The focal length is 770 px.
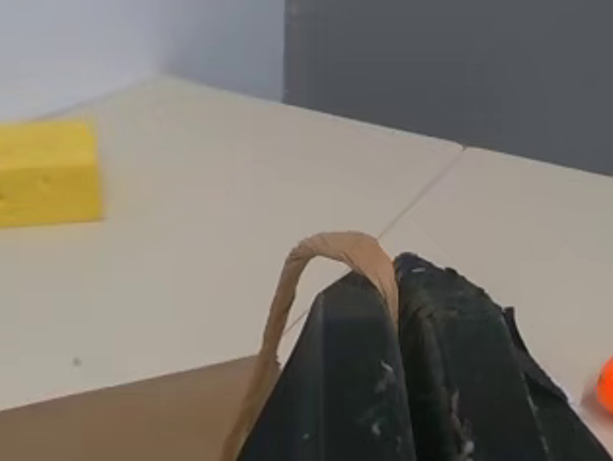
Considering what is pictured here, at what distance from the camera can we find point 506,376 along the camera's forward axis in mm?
67

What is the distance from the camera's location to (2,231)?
0.574m

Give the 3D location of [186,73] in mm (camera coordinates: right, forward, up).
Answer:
(-143, 937, 189)

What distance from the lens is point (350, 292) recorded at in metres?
0.080

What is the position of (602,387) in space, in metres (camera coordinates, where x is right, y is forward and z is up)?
(0.160, 0.412, -0.085)

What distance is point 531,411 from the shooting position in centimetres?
6.4

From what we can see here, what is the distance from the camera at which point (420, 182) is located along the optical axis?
2.266 feet

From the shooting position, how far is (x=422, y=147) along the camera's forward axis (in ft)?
2.512

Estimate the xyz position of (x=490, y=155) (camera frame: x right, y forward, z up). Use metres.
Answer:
(0.181, 0.754, 0.073)

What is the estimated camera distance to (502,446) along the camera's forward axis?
0.060 metres

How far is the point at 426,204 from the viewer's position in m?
0.654

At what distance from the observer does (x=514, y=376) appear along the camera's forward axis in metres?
0.068
